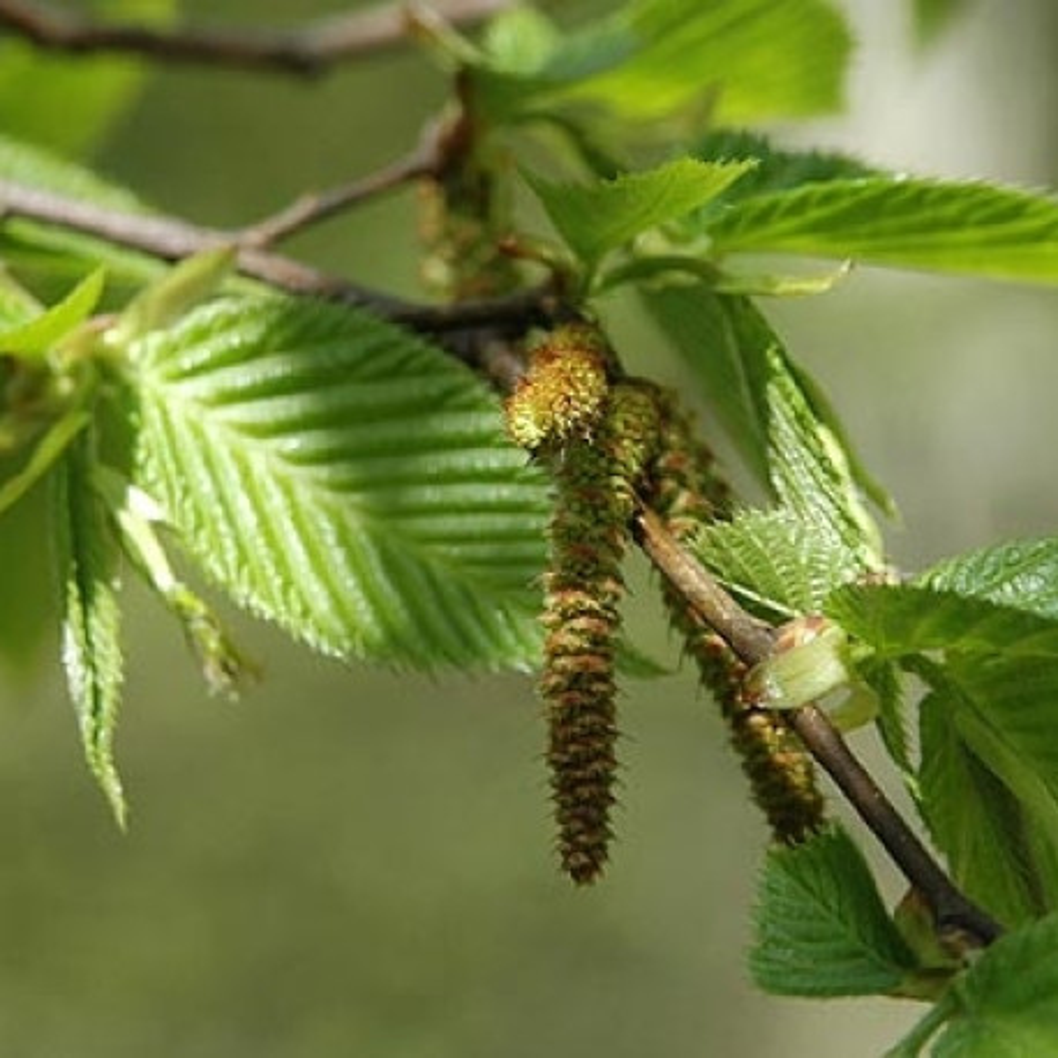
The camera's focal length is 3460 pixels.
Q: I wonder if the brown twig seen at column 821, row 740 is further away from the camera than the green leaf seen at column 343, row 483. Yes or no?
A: no
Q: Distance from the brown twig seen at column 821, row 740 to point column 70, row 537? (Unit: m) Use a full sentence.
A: As the crow flies, point column 70, row 537 to the brown twig seen at column 821, row 740 is 0.087 m.
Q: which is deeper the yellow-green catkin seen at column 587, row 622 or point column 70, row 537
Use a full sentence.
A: Between the yellow-green catkin seen at column 587, row 622 and point column 70, row 537, the greater distance from the camera belongs to point column 70, row 537.
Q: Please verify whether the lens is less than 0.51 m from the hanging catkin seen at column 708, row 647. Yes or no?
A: yes
